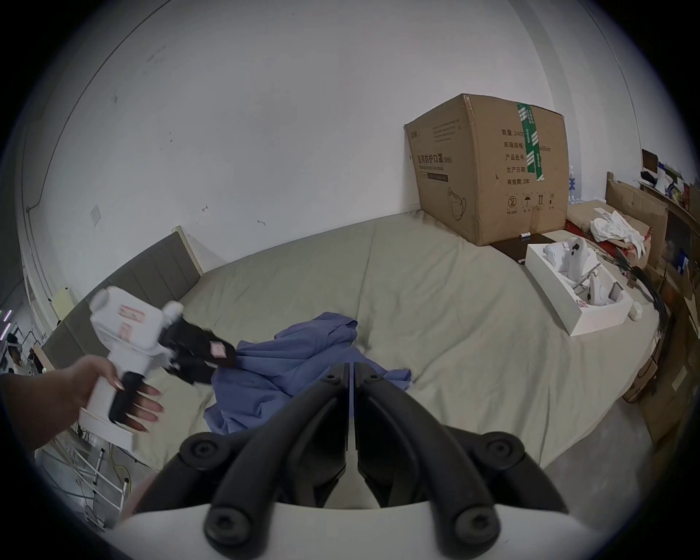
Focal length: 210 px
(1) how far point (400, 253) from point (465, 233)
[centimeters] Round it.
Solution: About 27 centimeters.
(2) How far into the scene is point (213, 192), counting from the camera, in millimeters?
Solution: It's 998 millimeters away.
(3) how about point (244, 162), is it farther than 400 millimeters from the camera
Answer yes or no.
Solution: Yes
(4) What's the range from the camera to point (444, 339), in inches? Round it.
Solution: Depth: 14 inches.
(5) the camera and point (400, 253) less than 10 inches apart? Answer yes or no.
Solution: No
